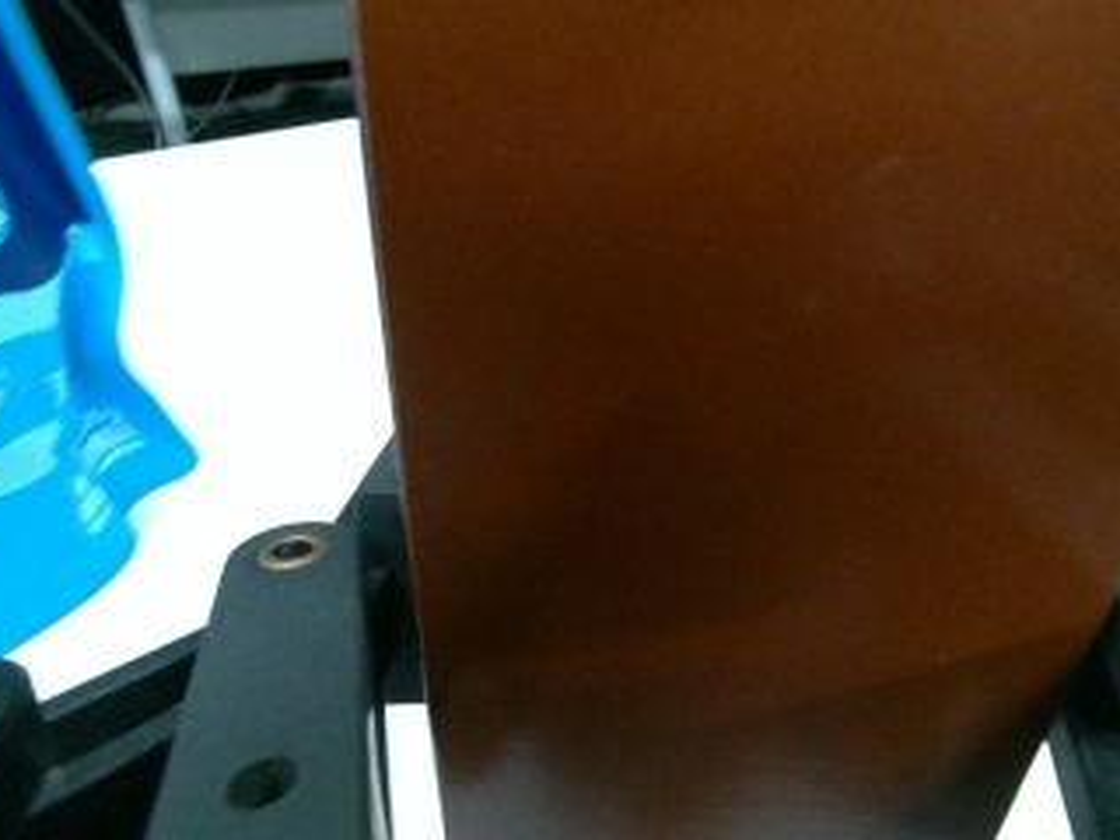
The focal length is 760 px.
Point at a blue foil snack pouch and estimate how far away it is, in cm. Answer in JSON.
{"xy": [1, 351], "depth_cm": 15.1}
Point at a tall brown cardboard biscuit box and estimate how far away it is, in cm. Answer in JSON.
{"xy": [838, 400], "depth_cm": 5.3}
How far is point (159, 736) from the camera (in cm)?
6.5
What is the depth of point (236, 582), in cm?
7.1
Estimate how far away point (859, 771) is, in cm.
7.7
